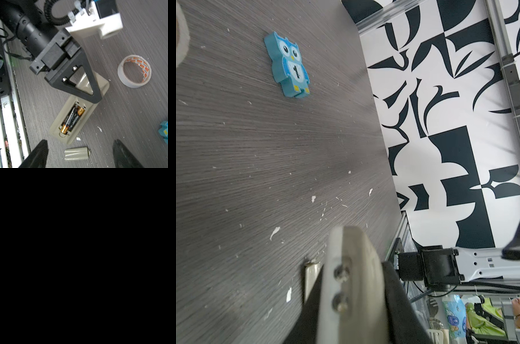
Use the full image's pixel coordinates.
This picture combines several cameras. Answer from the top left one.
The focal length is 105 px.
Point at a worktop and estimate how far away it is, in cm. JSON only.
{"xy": [165, 55], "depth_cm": 35.4}
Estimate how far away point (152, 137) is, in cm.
27.9
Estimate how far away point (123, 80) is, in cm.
30.7
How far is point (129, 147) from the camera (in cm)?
26.9
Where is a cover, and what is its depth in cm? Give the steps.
Position in the image: (76, 153)
Opposite edges: (65, 155), (91, 152)
Span in the image = sqrt((91 - 65)^2 + (155 - 152)^2) = 26 px
Real span: about 6.4 cm
Depth = focal length * real span / span in the image = 105 * 6.4 / 26 = 25.8 cm
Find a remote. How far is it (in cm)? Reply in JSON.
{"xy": [88, 115], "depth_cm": 18.2}
